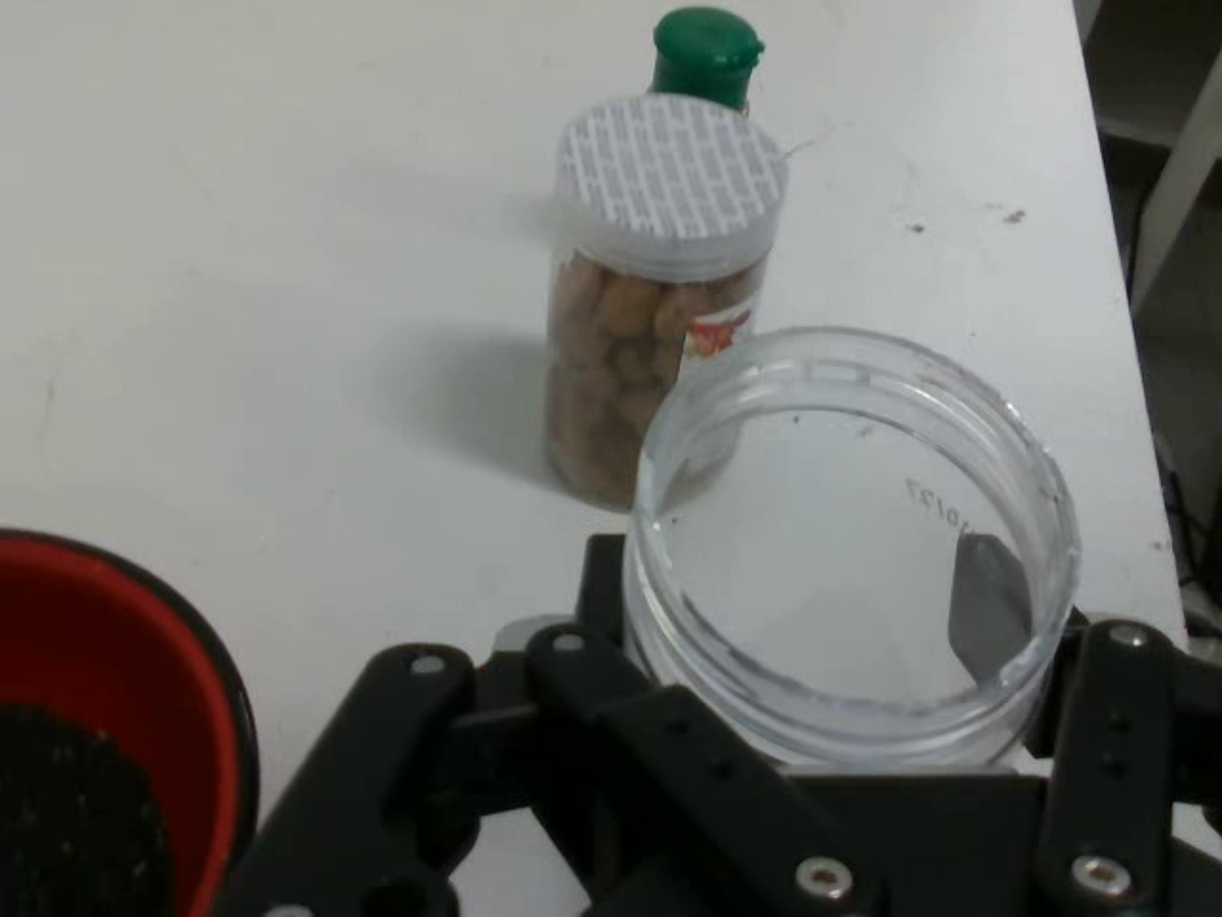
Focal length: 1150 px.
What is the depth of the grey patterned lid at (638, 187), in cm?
31.2
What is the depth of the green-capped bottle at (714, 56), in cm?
39.9
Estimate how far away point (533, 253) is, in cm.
47.4
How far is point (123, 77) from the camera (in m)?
0.528
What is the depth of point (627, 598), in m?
0.164
